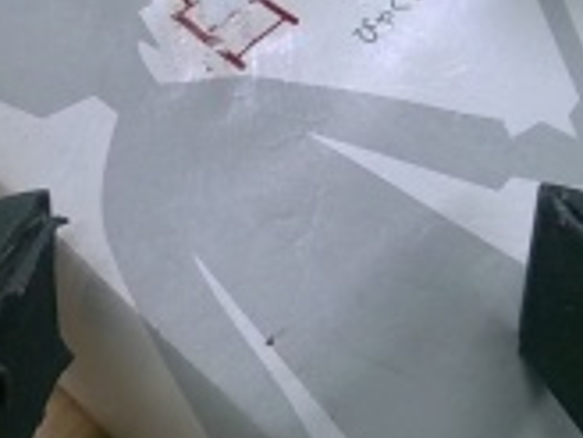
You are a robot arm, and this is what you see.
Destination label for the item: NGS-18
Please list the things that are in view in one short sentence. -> In view are two dark gripper fingers, a pale surface with red lines and dark handwriting, grey shadows, and a small brown area in the lower left corner.
Is it the spot at (481, 87) or the spot at (271, 421) that's closer to the camera? -> spot at (271, 421)
dist the spot @ (311, 179) to the spot at (428, 162) (cm)? Digits only. -> 1.9
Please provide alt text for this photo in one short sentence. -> A pale, marked surface crossed by grey shadows is seen between two dark gripper fingers.
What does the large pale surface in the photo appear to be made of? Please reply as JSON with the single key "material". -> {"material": "paper or thin plastic"}
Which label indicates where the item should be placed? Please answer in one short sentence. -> The item should be placed at the location labelled NGS-18.
The spot at (449, 393) is how far from the camera (cm)? Digits only. -> 9.7
As seen in the photo, which lies farther from the camera: the spot at (161, 233) or the spot at (69, 425)? -> spot at (69, 425)
